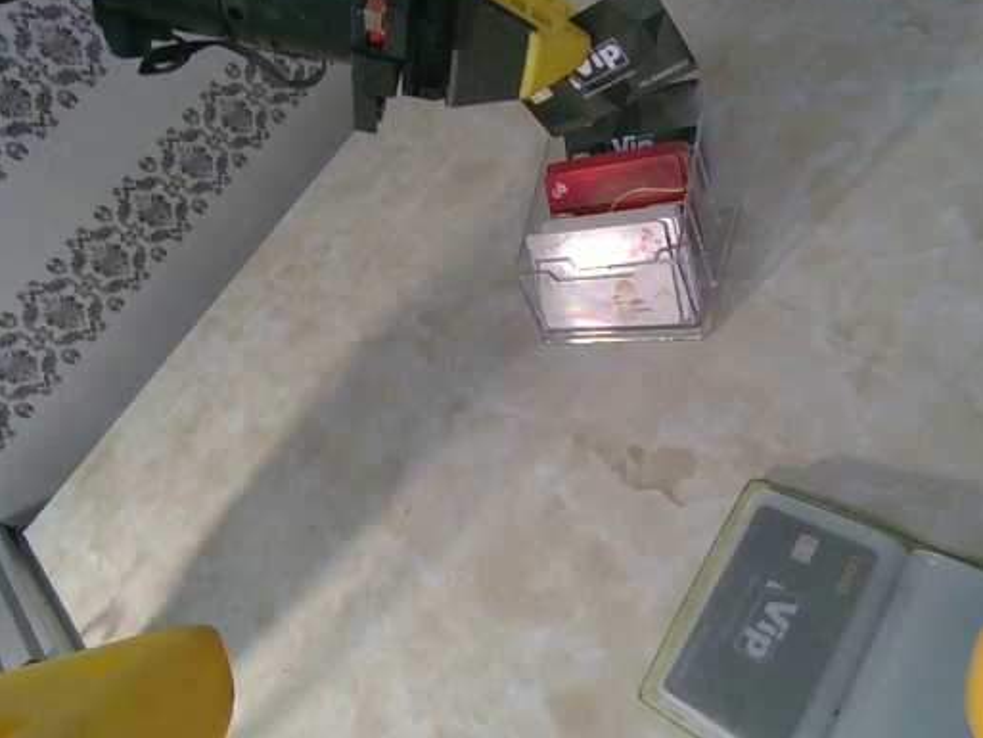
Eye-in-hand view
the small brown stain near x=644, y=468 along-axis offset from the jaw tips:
246 mm
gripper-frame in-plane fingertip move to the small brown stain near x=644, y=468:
right by 24 mm / down by 128 mm
